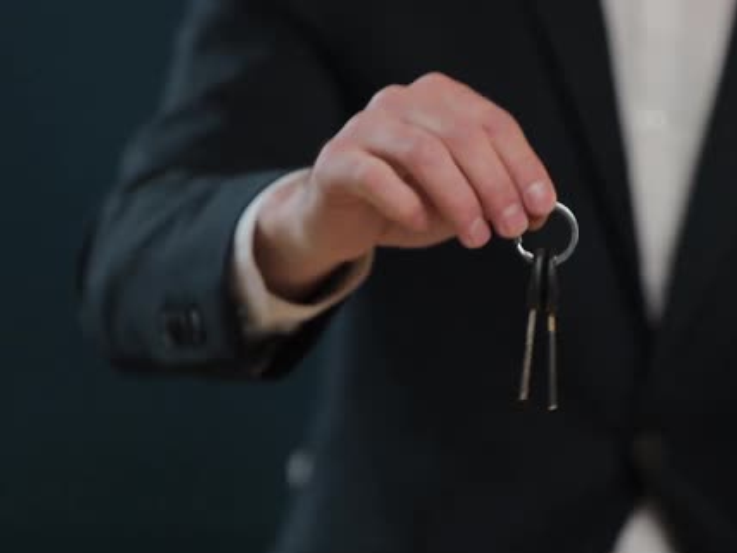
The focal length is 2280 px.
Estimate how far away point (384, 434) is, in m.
1.321
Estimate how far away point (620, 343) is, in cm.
128.2
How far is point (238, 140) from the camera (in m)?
1.309
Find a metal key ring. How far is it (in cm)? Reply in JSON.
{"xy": [570, 242], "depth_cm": 104.9}
